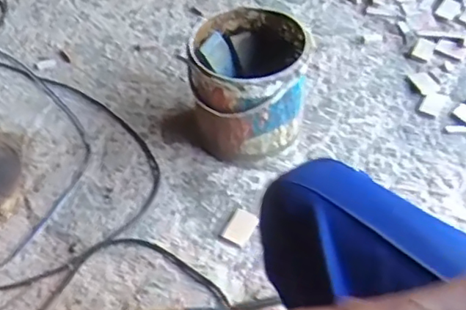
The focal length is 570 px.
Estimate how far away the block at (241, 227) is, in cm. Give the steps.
Endpoints: (249, 212), (230, 243)
Real span ≈ 5.4 cm
Apparent span = √((249 - 230)² + (243 - 212)²) = 36 px
Depth = focal length · real span / apparent span = 570 · 5.4 / 36 = 85.5 cm
